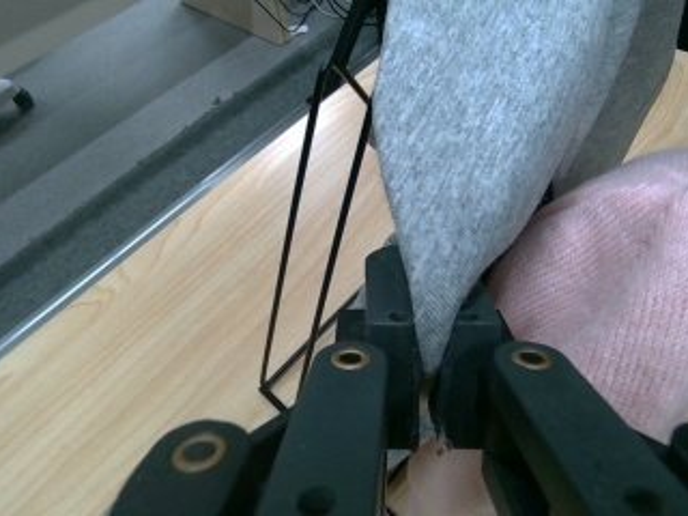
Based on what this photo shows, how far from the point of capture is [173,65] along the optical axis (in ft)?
5.11

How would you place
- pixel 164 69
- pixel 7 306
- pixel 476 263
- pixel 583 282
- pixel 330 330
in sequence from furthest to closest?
pixel 164 69
pixel 7 306
pixel 330 330
pixel 583 282
pixel 476 263

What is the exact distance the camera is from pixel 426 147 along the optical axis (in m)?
0.08

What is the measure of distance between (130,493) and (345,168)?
1.165 ft

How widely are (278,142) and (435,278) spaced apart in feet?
1.19

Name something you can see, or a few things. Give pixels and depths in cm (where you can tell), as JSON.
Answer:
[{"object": "grey fabric", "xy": [491, 138], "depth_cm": 8.1}, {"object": "worktop", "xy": [125, 355], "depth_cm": 32.0}, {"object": "wire stand", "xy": [319, 226]}, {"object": "pink knit hat", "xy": [652, 280], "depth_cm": 9.9}]

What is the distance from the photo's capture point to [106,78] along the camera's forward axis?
155.8 cm

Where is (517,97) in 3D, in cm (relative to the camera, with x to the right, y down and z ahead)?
(3.0, -2.8, 8.0)

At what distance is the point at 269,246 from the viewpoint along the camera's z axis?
1.170 feet

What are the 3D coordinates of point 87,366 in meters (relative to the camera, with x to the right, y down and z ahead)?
(-0.171, 0.073, 0.319)

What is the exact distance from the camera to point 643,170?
0.12 metres

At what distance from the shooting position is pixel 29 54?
1.07 metres

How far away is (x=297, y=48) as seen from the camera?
5.048 ft

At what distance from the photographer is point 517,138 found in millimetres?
80

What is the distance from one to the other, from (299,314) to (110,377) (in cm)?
12.9

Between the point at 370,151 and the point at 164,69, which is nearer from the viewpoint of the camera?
the point at 370,151

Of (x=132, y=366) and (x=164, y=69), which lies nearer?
(x=132, y=366)

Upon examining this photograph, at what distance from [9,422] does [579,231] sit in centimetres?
34.8
